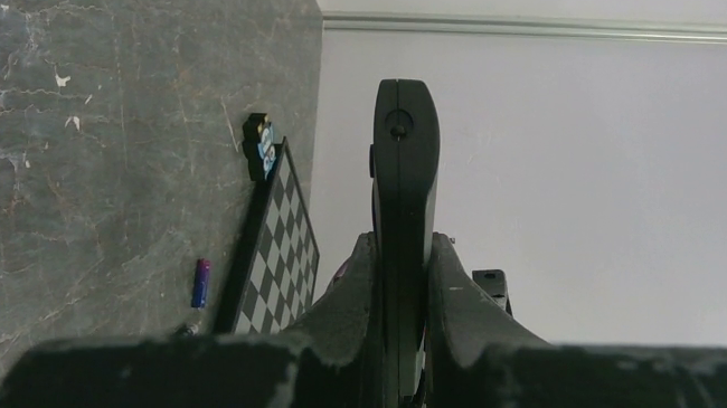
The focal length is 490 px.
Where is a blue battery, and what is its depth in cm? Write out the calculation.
Location: (199, 288)
Endpoints: (198, 308), (203, 259)
Size in pixels = sqrt((203 - 198)**2 + (308 - 259)**2) = 49 px
True size ~ 4.4 cm
Depth = focal length * true size / size in pixels = 490 * 4.4 / 49 = 44.0 cm
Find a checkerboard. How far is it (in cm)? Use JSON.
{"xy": [282, 272], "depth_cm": 63.5}
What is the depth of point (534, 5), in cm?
88.5
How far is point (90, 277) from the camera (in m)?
0.297
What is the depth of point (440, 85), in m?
0.933
